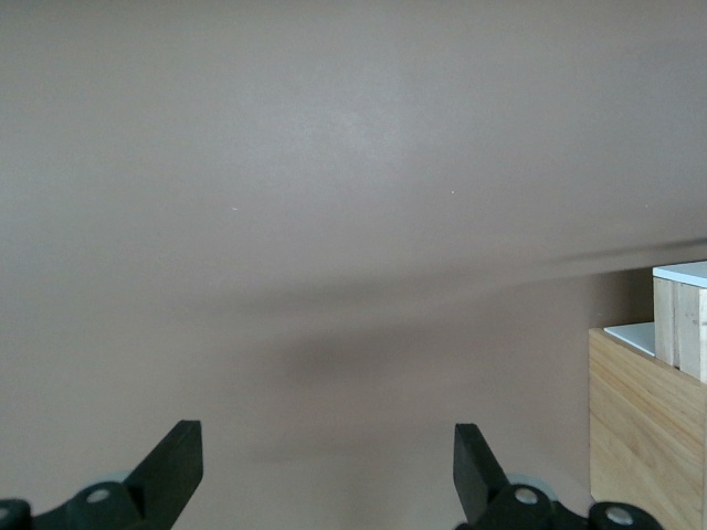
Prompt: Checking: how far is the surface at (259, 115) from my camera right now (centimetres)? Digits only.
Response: 52.2

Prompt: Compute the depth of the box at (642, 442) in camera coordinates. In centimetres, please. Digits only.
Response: 48.9

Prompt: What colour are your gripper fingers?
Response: Black

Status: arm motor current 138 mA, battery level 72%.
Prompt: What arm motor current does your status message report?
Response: The arm motor current is reported as 138 mA.

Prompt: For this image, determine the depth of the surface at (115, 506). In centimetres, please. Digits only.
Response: 10.0

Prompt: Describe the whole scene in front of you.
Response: Most of the view is a plain, greyish-beige surface with soft shadows across it. On the right, a pale wooden box-like structure with white or pale surfaces on top is partly in view. The two dark fingers of your gripper reach in from the bottom, with nothing between them.

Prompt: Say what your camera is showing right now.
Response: Your two gripper fingers are open in front of a plain, greyish-beige surface, with part of a wooden box-like structure at the right edge.

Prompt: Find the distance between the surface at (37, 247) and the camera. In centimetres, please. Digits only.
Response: 54.2

